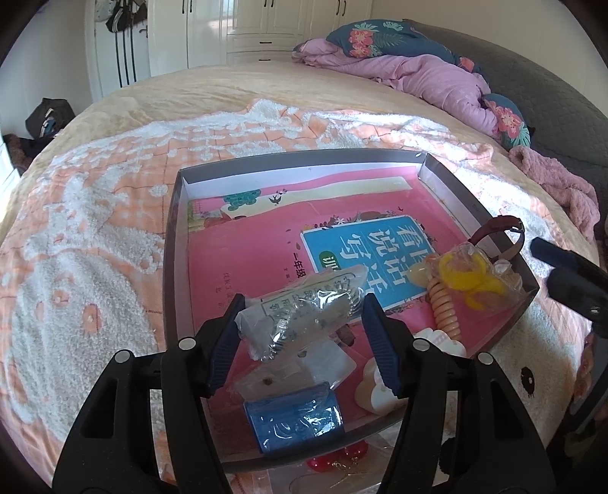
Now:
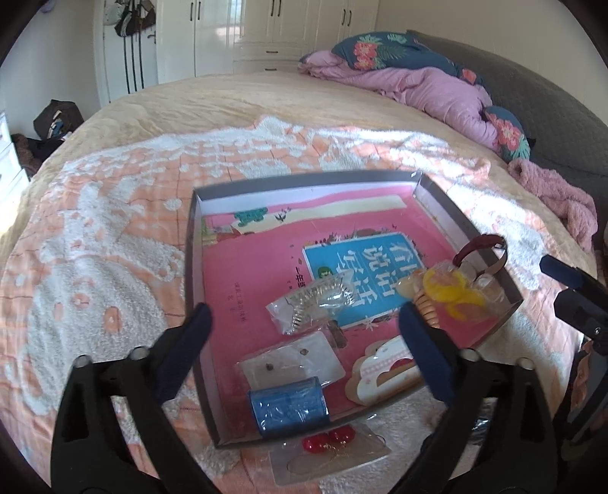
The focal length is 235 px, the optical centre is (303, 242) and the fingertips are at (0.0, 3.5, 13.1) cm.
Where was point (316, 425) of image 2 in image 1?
[327, 441]
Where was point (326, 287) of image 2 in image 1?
[329, 275]
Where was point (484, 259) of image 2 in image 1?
[497, 244]
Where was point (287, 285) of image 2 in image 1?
[284, 274]
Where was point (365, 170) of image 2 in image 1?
[366, 149]
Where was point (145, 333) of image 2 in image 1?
[125, 333]
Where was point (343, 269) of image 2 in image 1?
[348, 254]
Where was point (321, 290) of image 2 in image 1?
[324, 278]
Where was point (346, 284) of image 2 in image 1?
[352, 270]
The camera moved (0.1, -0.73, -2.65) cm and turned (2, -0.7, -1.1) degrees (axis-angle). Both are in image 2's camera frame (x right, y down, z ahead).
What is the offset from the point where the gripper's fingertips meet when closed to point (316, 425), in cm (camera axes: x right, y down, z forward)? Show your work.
In image 1: (327, 441)
Lens distortion: too large to triangulate
Estimated depth ≈ 10.2 cm
Right of the camera ≈ 0.7 cm
Down from the camera ≈ 10.3 cm
From the fingertips = (right, down, depth) − fingertips = (0.7, 10.3, 10.2) − (0.0, 3.5, 13.1) = (0.7, 6.8, -2.9) cm
Between the fingers? no
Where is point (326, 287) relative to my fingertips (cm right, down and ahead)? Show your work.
In image 1: (329, 275)
Lens distortion: small
Corrected for the turn = (329, 275) rotated by (-2, 0.7, 1.1) degrees = (331, 284)
Disparity in x = 331 − 326 = 5 px, too small to triangulate
Estimated depth ≈ 17.3 cm
Right of the camera = (x − centre x) × depth / focal length = (326 − 303) × 17.3 / 235 = 1.7 cm
Down from the camera = (y − centre y) × depth / focal length = (287 − 242) × 17.3 / 235 = 3.3 cm
From the fingertips = (right, down, depth) − fingertips = (1.7, 3.3, 17.3) − (0.0, 3.5, 13.1) = (1.7, -0.2, 4.2) cm
Between the fingers? no
